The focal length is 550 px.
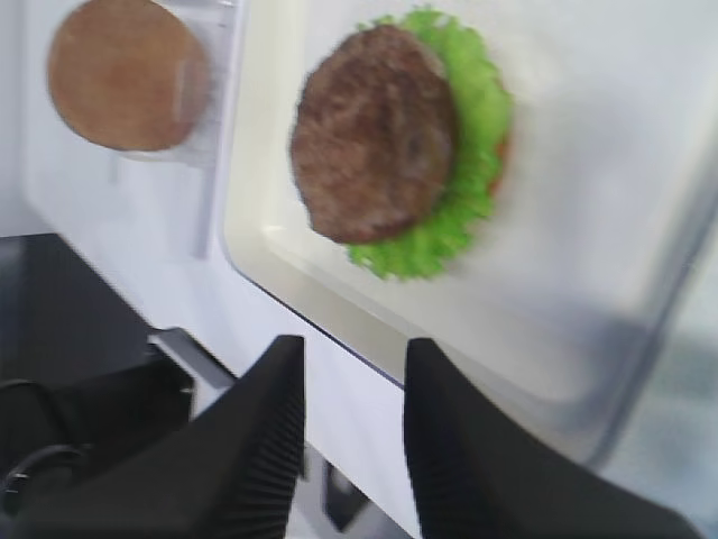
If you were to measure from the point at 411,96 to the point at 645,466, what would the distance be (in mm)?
161

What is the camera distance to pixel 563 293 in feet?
0.699

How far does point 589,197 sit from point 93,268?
0.551 meters

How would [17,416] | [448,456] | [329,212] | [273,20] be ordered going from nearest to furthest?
[448,456] → [329,212] → [273,20] → [17,416]

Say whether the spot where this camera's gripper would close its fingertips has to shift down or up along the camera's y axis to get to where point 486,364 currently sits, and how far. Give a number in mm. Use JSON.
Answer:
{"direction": "down", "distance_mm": 24}

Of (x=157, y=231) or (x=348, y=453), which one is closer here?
(x=348, y=453)

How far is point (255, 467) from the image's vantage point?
0.070 metres

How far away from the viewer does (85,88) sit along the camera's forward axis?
0.321 m

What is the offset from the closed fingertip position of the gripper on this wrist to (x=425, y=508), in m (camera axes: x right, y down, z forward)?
(0.012, 0.019, -0.026)

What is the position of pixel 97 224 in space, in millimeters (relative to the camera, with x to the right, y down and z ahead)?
(-268, -29, 559)

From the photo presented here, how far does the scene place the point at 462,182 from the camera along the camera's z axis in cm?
21.0

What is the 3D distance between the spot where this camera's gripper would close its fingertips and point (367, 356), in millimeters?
146

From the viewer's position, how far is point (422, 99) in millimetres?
204

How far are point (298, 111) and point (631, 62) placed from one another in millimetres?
135

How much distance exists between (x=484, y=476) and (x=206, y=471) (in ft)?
0.110

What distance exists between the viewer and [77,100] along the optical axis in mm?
321

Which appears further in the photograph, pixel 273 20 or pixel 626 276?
pixel 273 20

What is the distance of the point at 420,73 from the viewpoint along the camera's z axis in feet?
0.668

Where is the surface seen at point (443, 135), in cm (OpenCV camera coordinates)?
(3.0, -4.3, 20.3)

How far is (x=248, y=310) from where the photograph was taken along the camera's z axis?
37.8 centimetres

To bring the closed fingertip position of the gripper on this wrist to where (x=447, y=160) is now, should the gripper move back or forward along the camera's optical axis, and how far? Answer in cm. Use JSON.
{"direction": "forward", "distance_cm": 8.3}

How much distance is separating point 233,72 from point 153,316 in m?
0.260

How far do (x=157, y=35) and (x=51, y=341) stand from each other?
0.570m

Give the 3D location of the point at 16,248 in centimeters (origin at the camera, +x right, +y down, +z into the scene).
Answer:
(-50.5, -0.6, 80.8)

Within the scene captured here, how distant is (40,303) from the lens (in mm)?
767

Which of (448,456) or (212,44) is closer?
(448,456)

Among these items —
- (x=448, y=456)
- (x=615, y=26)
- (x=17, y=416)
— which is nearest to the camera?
(x=448, y=456)
